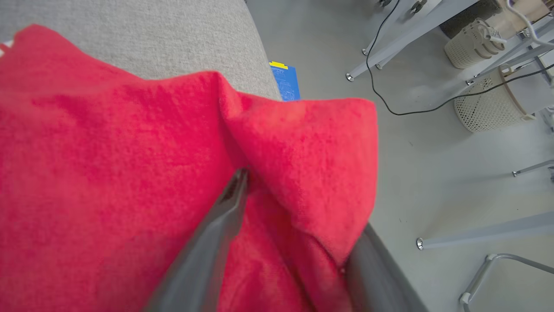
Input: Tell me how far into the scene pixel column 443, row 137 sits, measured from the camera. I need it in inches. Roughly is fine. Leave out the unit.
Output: 45
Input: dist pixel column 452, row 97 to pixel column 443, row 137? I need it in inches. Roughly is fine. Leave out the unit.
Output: 17
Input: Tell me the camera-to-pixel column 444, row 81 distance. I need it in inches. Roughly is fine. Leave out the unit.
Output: 55
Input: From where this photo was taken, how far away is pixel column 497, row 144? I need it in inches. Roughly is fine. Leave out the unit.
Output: 52
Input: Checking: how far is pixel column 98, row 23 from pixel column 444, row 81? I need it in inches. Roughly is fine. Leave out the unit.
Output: 71
